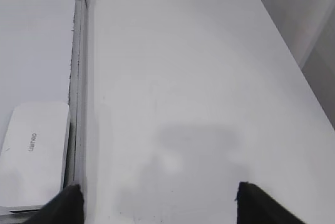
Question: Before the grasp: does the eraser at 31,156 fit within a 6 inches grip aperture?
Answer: Yes

